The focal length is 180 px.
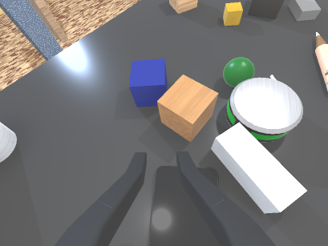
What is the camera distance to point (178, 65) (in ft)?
1.03

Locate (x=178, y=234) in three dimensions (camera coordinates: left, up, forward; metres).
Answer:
(-0.015, -0.118, 0.185)

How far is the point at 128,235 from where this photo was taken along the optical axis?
19.6 centimetres

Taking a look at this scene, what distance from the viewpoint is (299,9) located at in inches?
13.08

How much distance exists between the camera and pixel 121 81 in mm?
307

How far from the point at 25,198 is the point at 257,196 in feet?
0.93

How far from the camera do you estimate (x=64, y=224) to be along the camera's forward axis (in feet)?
0.68

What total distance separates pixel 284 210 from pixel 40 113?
0.37m

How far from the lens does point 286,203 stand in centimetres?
16.7

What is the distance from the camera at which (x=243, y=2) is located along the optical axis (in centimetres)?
38.2

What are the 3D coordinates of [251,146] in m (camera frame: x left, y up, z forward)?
(-0.097, -0.026, 0.196)

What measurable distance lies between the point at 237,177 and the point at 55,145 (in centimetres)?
25.2

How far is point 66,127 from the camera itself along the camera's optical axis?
0.27 m

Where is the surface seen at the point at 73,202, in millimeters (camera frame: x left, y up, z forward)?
(114, -99, 218)

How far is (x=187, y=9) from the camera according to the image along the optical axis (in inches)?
15.07
